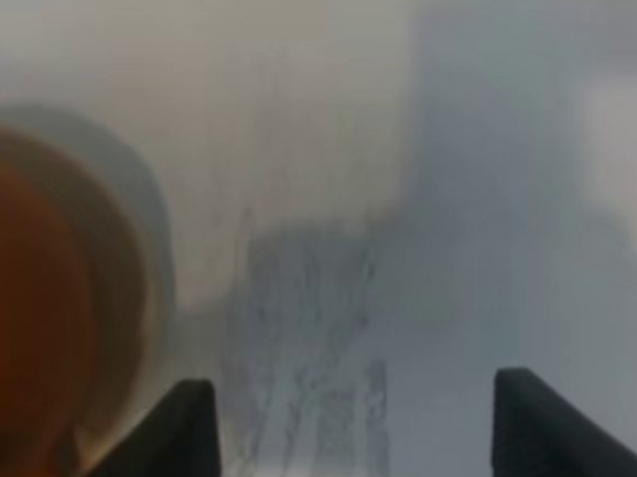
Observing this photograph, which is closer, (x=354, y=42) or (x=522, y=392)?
(x=522, y=392)

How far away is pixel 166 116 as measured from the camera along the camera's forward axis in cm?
19.4

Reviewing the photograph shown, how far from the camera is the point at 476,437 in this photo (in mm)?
179

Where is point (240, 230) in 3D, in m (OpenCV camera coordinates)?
(-0.022, -0.002, 0.188)

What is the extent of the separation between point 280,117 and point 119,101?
47 millimetres

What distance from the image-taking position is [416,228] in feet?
0.626

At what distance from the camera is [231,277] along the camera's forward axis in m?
0.185

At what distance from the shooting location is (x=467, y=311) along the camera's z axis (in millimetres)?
186

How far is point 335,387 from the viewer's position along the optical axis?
0.591ft

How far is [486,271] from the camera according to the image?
0.621 feet

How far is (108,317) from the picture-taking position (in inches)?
6.94

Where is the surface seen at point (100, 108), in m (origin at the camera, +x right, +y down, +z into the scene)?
(-0.063, -0.038, 0.194)

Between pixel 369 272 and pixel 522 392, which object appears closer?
pixel 522 392

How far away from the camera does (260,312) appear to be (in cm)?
18.3

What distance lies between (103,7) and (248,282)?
0.095m

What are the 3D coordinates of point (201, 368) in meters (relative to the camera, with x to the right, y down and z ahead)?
(-0.032, 0.035, 0.179)

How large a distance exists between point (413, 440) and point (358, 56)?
11.2 cm

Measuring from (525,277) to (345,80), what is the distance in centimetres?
7.8

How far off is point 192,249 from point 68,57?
68 millimetres
